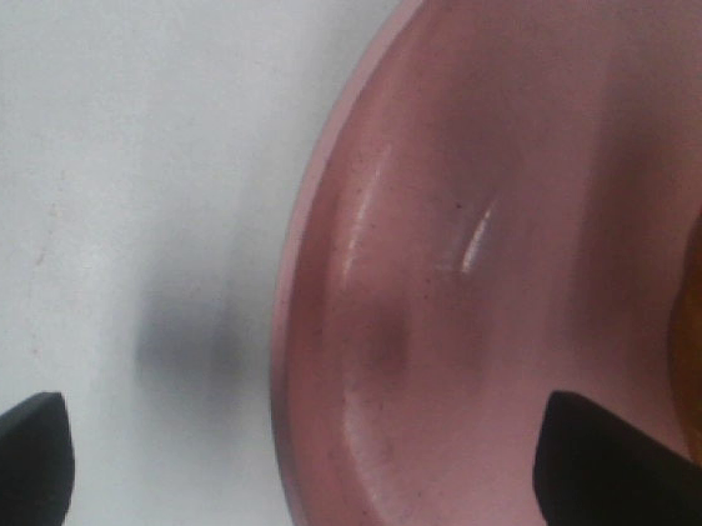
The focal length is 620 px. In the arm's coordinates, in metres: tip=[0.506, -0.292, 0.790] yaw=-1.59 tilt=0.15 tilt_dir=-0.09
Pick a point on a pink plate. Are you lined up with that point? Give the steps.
Pink plate: at (500, 196)
Where the gripper would land: (299, 395)
Offset right in the picture ~ 0.046 m
Offset up in the picture ~ 0.044 m
Picture right, in the arm's axes = (cos(yaw), sin(yaw)) = (cos(-1.59), sin(-1.59)) = (-0.019, -1.000)
Picture up, in the arm's axes = (-sin(yaw), cos(yaw)) = (1.000, -0.019)
Move = offset right * picture right + offset up * picture up = 0.046 * (-0.019, -1.000) + 0.044 * (1.000, -0.019) = (0.043, -0.047) m
Target = tip + move = (0.506, -0.292) + (0.043, -0.047) = (0.549, -0.339) m
Length of the move = sqrt(0.043**2 + (-0.047)**2) = 0.064 m
Lined up (within 0.02 m)? 0.064 >= 0.02, so no
